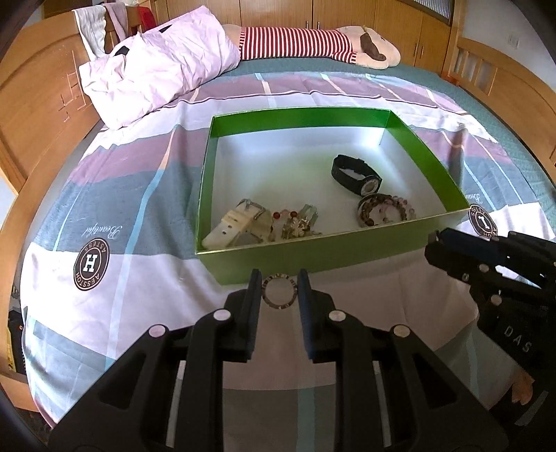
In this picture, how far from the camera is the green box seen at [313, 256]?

17.2 centimeters

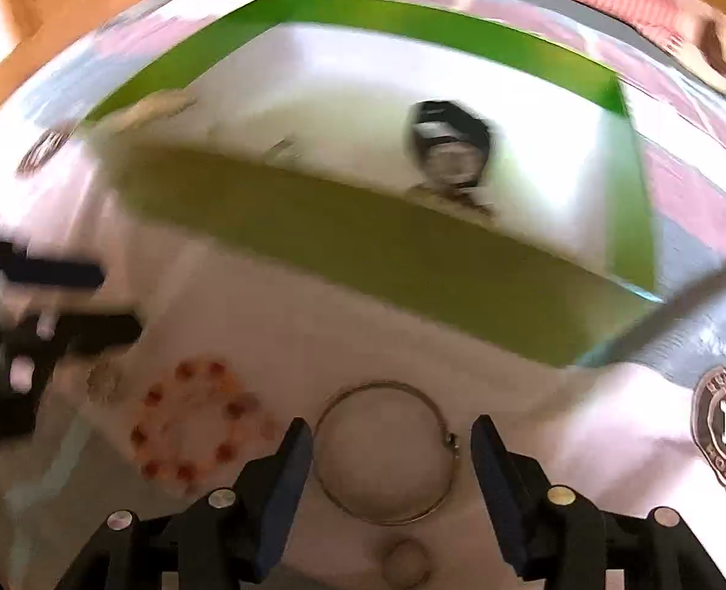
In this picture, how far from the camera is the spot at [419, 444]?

14.1 centimeters

